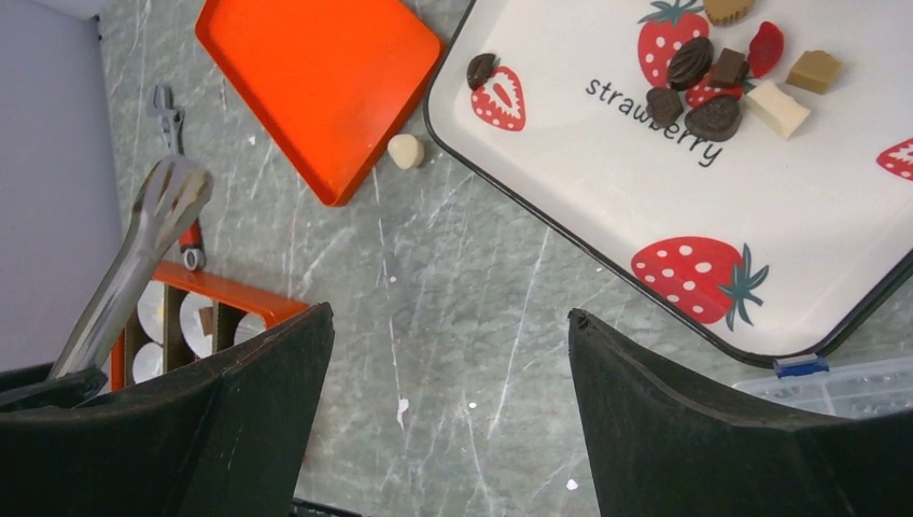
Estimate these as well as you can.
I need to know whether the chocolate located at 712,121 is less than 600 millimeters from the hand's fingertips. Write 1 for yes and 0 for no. 1
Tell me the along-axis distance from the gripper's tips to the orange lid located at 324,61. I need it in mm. Roughly 390 millimeters.
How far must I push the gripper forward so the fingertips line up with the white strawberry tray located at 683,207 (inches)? Roughly 6.3 inches.
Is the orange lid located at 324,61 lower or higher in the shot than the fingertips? Higher.
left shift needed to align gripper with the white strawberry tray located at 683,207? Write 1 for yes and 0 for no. 0
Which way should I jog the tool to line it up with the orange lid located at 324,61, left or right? Left.
